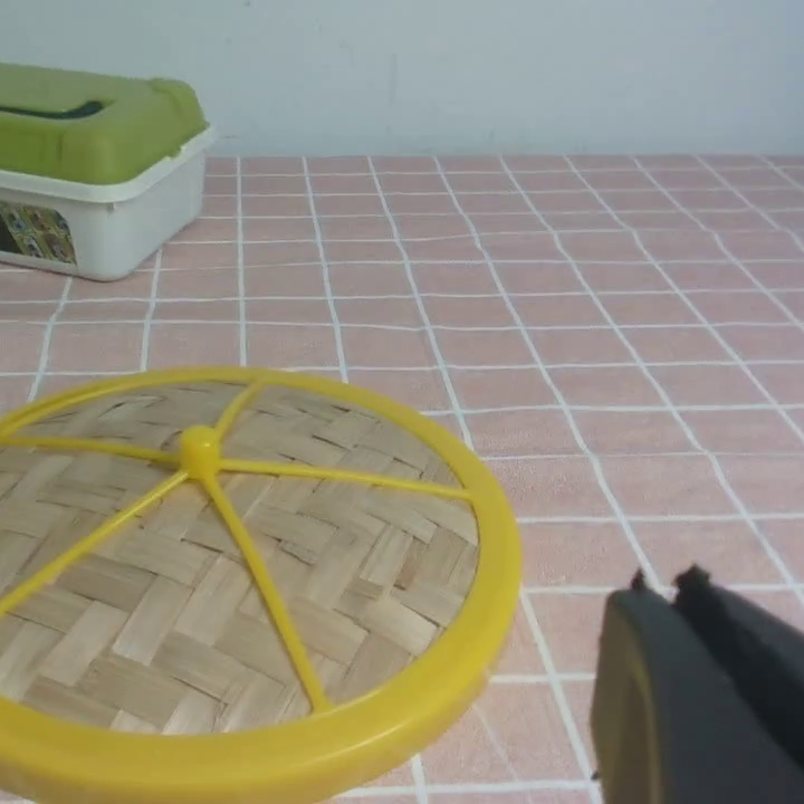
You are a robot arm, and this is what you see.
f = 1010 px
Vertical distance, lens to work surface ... 9 in
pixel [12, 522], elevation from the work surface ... 1 in
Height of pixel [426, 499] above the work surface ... 1 in
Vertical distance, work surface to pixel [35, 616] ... 1 in
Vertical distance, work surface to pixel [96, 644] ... 1 in
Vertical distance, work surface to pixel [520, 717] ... 0 in
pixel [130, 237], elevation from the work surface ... 1 in
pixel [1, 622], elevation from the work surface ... 1 in
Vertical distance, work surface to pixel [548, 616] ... 0 in
